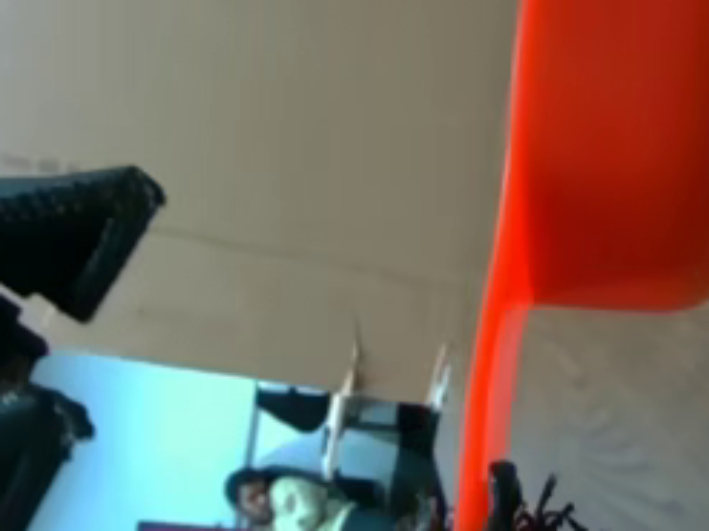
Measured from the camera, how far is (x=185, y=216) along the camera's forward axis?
1.09 metres

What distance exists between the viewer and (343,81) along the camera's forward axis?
3.401ft

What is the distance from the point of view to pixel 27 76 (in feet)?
3.43

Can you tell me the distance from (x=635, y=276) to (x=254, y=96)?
974mm

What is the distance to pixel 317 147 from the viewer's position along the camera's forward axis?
1062 millimetres

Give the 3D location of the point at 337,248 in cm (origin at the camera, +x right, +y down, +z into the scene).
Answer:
(-1.5, -2.1, 109.8)

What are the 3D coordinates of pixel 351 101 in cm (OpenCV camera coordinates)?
(0.1, -18.2, 104.4)

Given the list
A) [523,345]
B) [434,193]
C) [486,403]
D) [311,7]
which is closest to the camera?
[486,403]

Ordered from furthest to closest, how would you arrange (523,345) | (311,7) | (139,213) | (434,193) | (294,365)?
1. (294,365)
2. (434,193)
3. (311,7)
4. (523,345)
5. (139,213)

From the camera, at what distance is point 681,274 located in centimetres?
10.0

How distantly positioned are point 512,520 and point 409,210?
100.1 cm

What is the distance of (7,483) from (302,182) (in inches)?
32.78

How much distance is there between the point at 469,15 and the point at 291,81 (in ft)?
0.68

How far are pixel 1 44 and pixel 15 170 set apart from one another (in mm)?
135

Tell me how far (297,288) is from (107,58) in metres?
0.33

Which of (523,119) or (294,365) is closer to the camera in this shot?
(523,119)

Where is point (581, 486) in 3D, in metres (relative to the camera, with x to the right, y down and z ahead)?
(0.142, 0.137, 0.571)

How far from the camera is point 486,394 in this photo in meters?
0.09

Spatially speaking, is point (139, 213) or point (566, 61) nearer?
point (566, 61)

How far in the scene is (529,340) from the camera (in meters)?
0.75

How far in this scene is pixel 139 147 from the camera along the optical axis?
106.9 cm

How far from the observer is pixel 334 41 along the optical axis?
40.23 inches

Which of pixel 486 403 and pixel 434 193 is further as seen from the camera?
pixel 434 193
